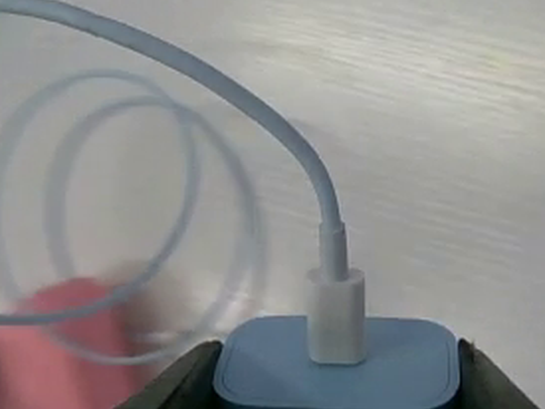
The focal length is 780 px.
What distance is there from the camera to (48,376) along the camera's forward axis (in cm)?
37.0

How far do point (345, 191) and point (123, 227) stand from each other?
124mm

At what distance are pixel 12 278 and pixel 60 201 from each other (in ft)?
0.185

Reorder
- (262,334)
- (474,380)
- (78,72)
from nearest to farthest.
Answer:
(474,380)
(262,334)
(78,72)

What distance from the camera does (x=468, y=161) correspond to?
0.307 meters

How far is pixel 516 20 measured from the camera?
0.296 m

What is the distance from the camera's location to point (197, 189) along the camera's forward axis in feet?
1.232

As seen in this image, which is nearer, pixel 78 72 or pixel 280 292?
pixel 280 292

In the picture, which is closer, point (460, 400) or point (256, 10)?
point (460, 400)

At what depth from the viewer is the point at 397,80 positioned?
0.322 meters

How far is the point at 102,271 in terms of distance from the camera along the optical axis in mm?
407

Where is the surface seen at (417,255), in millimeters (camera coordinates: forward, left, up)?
(319, -60, -21)

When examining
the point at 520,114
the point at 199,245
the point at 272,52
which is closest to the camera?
the point at 520,114

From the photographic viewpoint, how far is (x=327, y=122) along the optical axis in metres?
0.339

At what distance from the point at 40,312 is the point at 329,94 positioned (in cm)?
16.3

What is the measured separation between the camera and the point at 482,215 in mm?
304

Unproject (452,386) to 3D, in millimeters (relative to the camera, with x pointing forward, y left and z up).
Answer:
(125, -30, -30)

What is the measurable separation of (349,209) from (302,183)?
0.026m

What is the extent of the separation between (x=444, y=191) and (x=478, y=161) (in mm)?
18

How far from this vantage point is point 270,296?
1.169 ft

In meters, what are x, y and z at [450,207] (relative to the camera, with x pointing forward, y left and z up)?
(0.311, -0.072, -0.001)

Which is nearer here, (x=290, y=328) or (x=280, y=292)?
(x=290, y=328)

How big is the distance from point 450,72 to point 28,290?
25.7 centimetres
